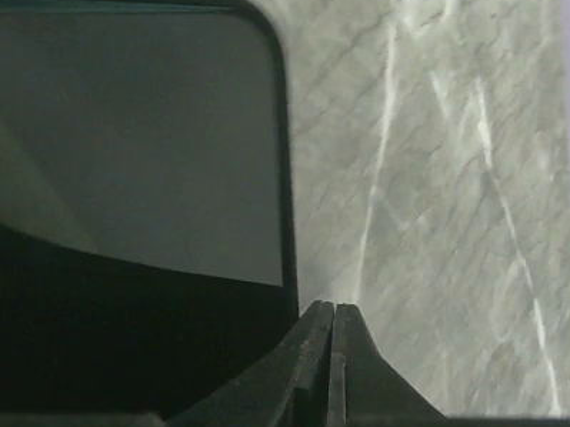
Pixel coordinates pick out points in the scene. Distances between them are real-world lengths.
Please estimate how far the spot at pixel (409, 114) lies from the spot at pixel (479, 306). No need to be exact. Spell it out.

Nine centimetres

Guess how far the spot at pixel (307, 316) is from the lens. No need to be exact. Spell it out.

Thirteen centimetres

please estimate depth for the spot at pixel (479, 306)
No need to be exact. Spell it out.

Twenty-two centimetres

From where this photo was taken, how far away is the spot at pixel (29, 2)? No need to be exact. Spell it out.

Ten centimetres

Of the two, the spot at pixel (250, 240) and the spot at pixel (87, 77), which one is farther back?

The spot at pixel (250, 240)

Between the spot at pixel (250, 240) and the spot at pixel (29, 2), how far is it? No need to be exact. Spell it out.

Six centimetres

